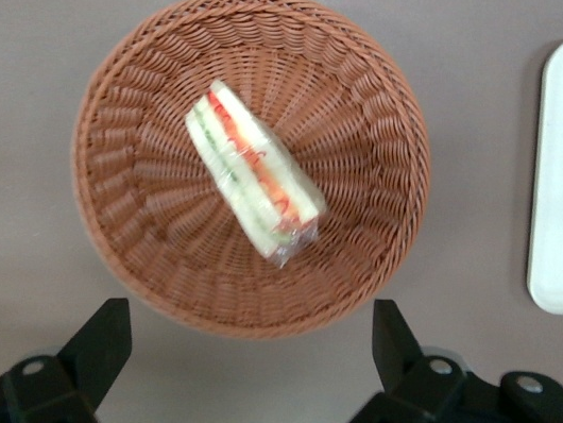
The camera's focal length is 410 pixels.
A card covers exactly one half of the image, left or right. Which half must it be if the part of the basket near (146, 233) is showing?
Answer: Right.
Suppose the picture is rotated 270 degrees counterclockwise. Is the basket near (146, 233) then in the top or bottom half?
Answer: Top.
